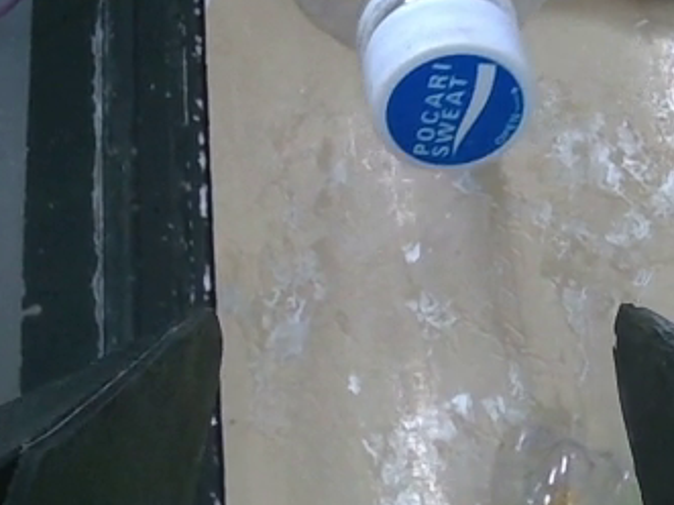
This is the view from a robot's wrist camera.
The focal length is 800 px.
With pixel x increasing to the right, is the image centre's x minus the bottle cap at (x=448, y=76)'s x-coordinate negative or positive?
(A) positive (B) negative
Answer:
B
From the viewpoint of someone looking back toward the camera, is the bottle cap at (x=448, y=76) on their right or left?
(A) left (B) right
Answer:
A
